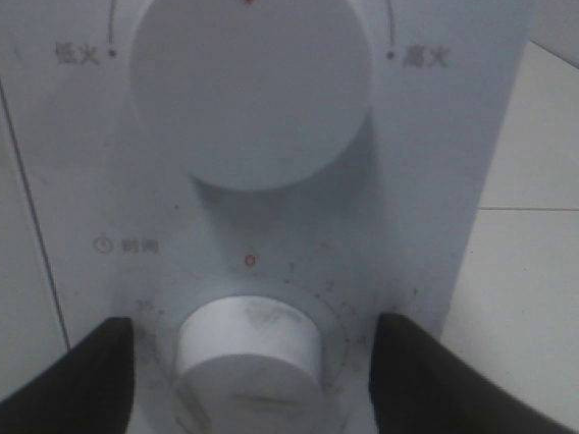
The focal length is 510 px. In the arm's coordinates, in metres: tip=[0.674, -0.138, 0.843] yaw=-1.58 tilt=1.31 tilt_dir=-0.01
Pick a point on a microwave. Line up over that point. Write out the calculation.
Microwave: at (446, 199)
Going straight down, the gripper lands at: (253, 351)
Gap right in the image ≈ 0.038 m
Gap up in the image ≈ 0.007 m
Image right, in the arm's axes = (cos(yaw), sin(yaw)) = (cos(-1.58), sin(-1.58)) = (-0.009, -1.000)
Image up, in the arm's axes = (-sin(yaw), cos(yaw)) = (1.000, -0.009)
Move = gap right × image right + gap up × image up = 0.038 × (-0.009, -1.000) + 0.007 × (1.000, -0.009) = (0.007, -0.038) m
Target = tip + move = (0.674, -0.138) + (0.007, -0.038) = (0.681, -0.176) m
Distance to move = √(0.007² + (-0.038)²) = 0.039 m
Lined up to begin with (within 0.02 m)? 0.039 ≥ 0.02, so no
